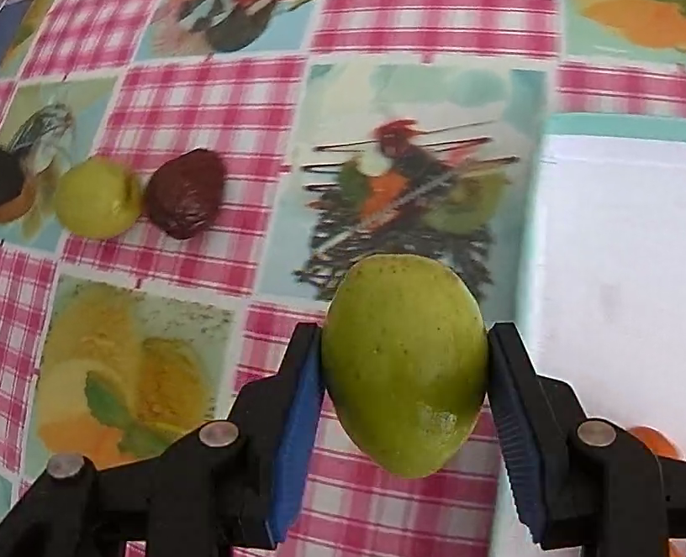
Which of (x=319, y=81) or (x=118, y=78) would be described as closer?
(x=319, y=81)

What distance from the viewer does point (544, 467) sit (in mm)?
76

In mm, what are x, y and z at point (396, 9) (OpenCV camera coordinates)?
(26, -138, 240)

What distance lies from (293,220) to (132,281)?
9.0cm

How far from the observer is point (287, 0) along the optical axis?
10.33 inches

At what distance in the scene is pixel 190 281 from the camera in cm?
23.6

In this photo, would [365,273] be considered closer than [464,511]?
Yes

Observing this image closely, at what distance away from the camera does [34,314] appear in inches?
10.14

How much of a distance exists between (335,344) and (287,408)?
2.5 cm

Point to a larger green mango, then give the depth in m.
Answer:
(405, 364), 0.108 m

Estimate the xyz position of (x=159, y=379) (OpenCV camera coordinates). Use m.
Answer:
(-0.085, 0.048, 0.227)

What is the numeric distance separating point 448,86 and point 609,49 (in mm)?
81

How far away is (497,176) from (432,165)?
2.9 cm

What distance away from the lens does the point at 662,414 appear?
6.48 inches

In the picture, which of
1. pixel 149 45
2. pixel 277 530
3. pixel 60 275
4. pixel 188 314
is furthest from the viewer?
pixel 149 45

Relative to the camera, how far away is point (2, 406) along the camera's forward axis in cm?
24.9

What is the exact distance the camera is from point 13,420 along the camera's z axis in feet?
0.800

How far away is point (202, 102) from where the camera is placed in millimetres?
261
